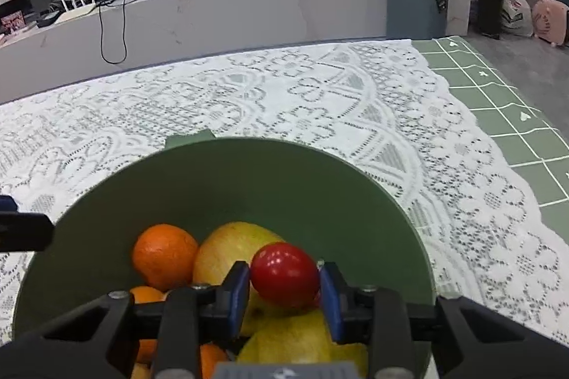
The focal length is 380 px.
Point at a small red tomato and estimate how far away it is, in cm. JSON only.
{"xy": [284, 274], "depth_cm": 13.7}
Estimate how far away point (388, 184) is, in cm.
29.4
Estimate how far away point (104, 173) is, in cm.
34.4
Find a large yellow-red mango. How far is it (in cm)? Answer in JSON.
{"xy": [226, 250], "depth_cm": 18.8}
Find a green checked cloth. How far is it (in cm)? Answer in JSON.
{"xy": [541, 125], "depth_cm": 33.7}
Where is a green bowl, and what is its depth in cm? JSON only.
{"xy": [241, 175], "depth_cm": 22.6}
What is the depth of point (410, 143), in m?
0.332
